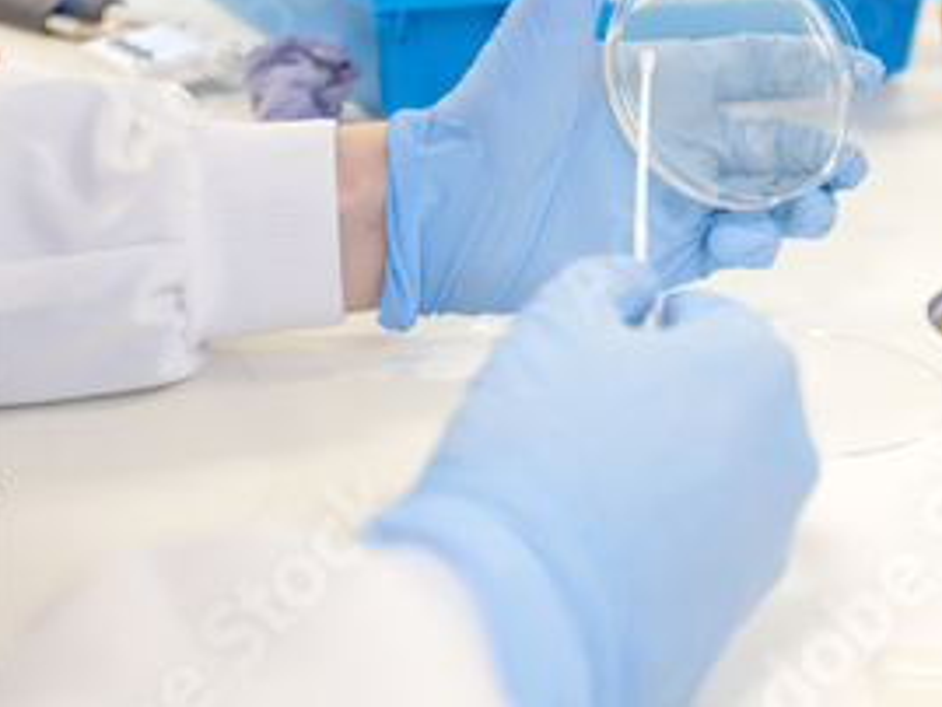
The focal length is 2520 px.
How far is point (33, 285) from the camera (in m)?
0.819
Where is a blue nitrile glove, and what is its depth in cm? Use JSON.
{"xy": [558, 155], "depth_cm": 86.8}
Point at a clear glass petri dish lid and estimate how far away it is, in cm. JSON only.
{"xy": [737, 75], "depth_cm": 84.3}
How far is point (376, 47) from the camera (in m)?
1.030
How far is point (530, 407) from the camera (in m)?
0.676
